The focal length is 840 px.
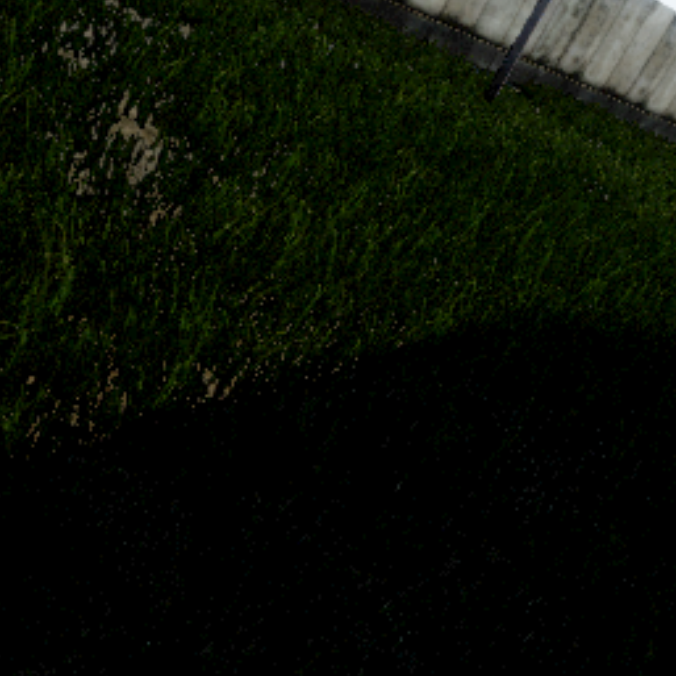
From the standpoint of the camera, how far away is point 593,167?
16.4 metres

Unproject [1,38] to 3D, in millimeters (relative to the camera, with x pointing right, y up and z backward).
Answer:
(-2974, 2684, -7382)

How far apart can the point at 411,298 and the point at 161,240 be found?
194 cm

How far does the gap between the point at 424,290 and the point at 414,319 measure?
0.60 meters

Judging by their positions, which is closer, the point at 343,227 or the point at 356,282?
the point at 356,282

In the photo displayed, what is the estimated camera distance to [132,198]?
5991mm

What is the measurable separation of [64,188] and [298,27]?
9810mm

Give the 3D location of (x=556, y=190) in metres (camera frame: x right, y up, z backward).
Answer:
(3.36, 2.32, -12.76)

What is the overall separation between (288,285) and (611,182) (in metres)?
11.0

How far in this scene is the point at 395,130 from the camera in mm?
11231

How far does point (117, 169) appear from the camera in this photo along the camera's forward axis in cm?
606

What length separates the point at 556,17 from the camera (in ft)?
72.7

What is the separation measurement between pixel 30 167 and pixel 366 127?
5.66 metres

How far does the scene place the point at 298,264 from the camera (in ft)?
18.8

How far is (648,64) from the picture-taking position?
25.3 meters

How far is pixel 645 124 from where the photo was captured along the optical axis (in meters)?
27.2

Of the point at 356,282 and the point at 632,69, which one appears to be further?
the point at 632,69

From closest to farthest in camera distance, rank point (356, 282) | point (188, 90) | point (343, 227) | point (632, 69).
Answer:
point (356, 282)
point (343, 227)
point (188, 90)
point (632, 69)

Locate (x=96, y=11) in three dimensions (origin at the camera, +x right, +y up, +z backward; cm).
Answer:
(-292, 398, -1003)

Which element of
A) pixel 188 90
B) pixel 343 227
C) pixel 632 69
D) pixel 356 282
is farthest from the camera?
pixel 632 69

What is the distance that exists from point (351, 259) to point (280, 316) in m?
1.54

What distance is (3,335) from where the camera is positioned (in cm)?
359

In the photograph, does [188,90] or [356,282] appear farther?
[188,90]
